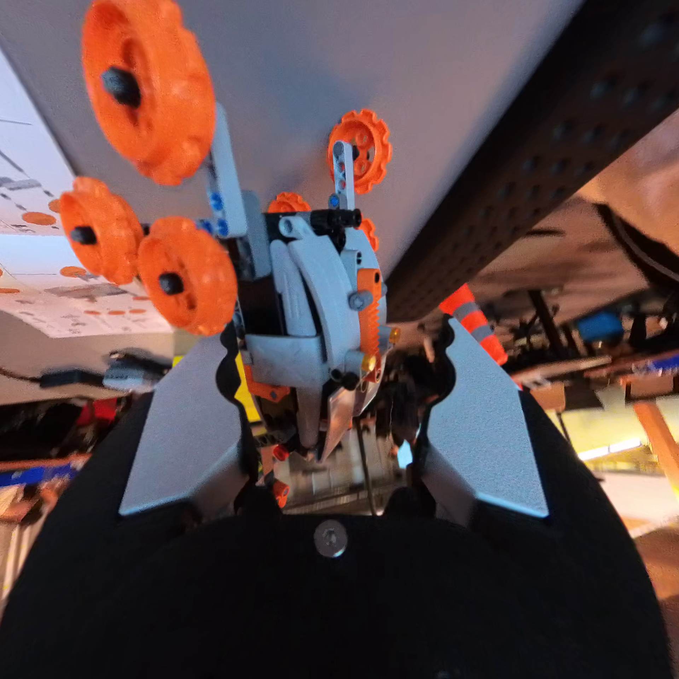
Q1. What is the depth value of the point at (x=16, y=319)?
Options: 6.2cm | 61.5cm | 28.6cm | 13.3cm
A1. 28.6cm

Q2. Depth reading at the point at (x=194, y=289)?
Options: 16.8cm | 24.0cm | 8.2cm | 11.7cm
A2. 8.2cm

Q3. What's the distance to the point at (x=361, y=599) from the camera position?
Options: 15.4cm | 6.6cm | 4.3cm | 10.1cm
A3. 4.3cm

